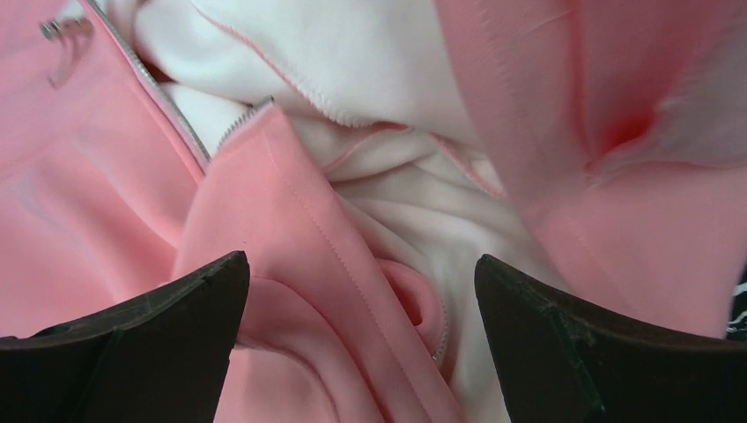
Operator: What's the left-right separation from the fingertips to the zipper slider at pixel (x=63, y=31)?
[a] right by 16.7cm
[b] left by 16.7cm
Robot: [b] left by 16.7cm
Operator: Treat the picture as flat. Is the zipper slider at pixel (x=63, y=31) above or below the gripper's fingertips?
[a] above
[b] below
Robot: [a] above
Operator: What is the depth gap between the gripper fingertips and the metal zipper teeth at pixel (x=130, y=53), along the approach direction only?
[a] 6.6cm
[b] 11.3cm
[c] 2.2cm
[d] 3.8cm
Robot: [b] 11.3cm
